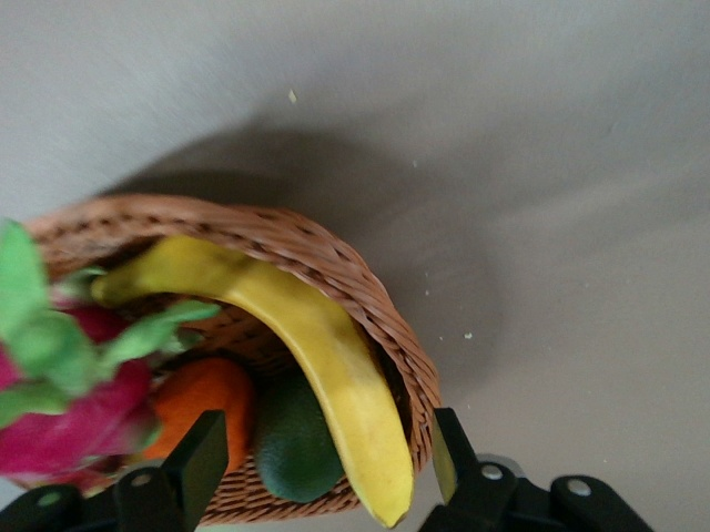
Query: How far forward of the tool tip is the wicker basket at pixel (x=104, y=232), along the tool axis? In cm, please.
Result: 2.9 centimetres.
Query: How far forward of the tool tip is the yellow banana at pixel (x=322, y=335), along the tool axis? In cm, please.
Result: 3.9 centimetres.
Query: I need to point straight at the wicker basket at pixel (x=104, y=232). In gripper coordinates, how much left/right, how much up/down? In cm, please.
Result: 9.8 centimetres left, 7.2 centimetres up.
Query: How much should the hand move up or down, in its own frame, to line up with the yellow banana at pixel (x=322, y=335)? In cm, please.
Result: 2.4 centimetres up.
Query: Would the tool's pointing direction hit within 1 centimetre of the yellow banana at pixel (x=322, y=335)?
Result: No.
